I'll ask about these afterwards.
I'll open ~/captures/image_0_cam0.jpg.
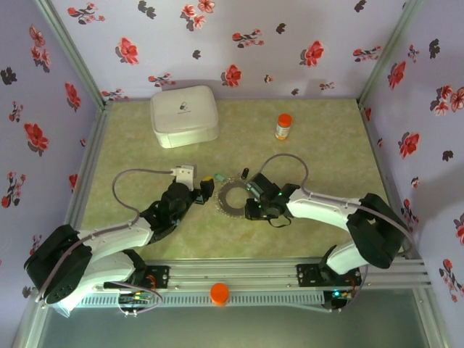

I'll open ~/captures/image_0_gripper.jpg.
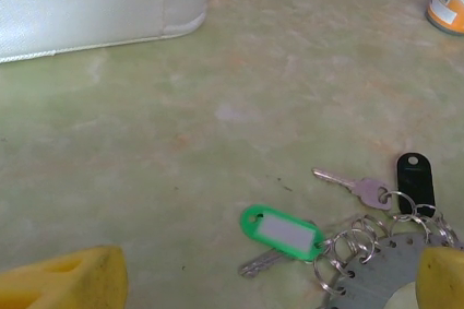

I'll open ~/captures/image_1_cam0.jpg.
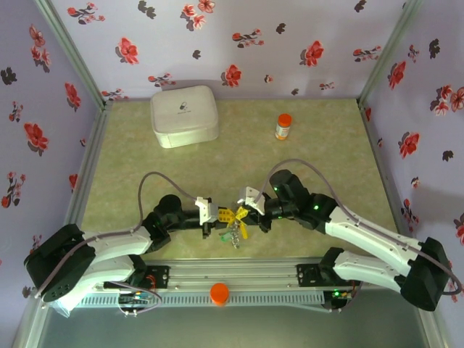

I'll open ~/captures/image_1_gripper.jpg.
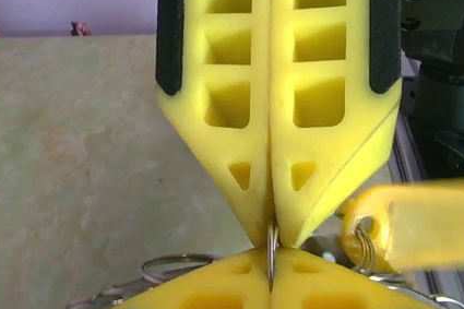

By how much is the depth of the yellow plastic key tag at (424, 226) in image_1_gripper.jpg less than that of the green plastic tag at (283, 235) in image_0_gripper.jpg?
12.8 cm.

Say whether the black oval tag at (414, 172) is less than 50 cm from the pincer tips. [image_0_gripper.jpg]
Yep.

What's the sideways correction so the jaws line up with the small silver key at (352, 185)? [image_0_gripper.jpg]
Right 5.1 cm.

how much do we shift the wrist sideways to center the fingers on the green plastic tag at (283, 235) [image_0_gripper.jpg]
Right 0.6 cm.

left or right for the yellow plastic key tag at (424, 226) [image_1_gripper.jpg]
Right.

